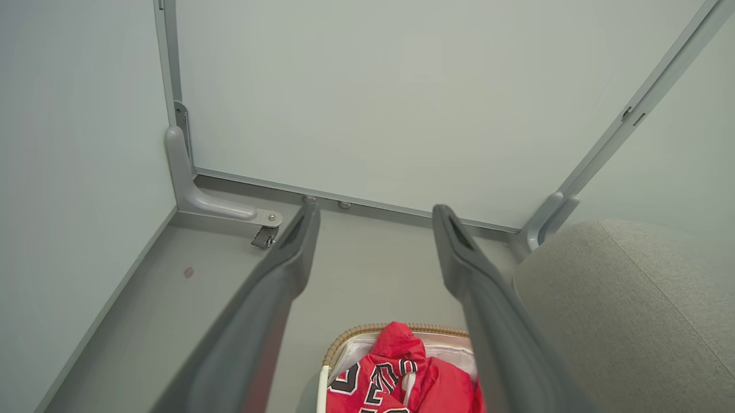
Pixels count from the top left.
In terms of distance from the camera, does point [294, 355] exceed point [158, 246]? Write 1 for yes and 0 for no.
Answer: 0
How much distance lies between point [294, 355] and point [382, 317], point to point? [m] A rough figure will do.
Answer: 0.19 meters
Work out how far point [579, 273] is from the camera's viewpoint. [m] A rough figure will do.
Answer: 0.48 meters
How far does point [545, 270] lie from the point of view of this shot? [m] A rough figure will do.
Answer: 0.54 meters
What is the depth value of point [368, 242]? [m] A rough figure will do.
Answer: 0.74 meters
